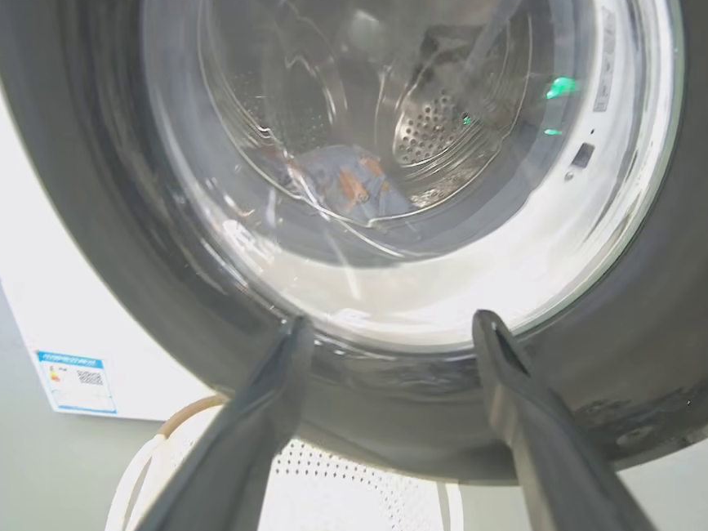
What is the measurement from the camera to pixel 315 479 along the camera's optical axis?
506 mm

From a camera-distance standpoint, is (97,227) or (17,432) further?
(17,432)

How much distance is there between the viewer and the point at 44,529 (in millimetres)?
431

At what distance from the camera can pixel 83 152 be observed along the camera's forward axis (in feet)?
0.873

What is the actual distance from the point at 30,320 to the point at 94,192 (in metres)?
0.206

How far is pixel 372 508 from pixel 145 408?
0.293m

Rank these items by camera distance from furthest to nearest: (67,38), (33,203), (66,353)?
(66,353)
(33,203)
(67,38)

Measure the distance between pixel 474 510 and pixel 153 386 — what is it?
16.54 inches

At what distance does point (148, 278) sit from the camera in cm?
31.0

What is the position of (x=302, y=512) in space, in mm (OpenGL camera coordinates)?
(-60, -288, -479)

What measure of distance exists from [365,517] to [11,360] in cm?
49.9

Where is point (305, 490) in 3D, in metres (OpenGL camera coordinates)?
(-0.059, -0.272, -0.497)

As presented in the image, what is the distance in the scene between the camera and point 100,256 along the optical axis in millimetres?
310

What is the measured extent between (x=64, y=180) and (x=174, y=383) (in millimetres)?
263

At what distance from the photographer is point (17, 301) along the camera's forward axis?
0.389 m

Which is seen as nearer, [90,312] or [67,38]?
[67,38]

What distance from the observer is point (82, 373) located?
1.488ft

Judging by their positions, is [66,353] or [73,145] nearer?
[73,145]

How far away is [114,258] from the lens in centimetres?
31.0

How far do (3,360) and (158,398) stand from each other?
24.9 centimetres

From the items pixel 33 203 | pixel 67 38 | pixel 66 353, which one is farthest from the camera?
pixel 66 353

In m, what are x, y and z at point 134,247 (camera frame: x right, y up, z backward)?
(-0.156, 0.013, -0.303)

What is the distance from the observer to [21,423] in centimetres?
50.7
